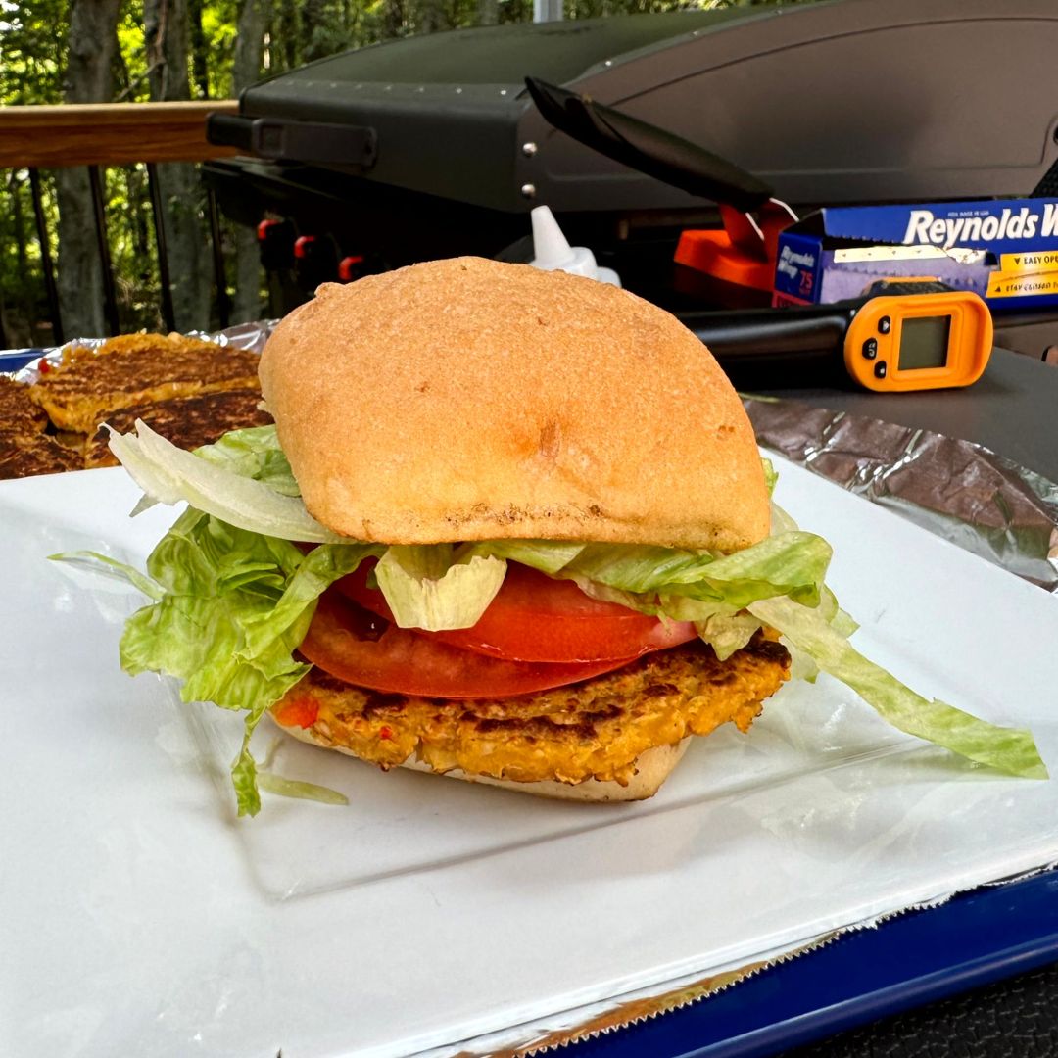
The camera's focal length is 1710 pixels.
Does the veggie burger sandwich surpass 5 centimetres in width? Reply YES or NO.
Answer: YES.
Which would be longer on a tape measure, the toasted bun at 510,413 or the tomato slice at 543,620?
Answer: The toasted bun.
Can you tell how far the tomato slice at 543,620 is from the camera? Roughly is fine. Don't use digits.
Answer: Thirty-four centimetres.
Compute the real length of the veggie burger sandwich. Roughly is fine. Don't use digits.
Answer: Nineteen centimetres.
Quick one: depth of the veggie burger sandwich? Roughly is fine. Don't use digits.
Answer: Thirty-three centimetres.
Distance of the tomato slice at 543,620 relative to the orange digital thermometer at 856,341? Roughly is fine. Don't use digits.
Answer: Twenty-nine centimetres.
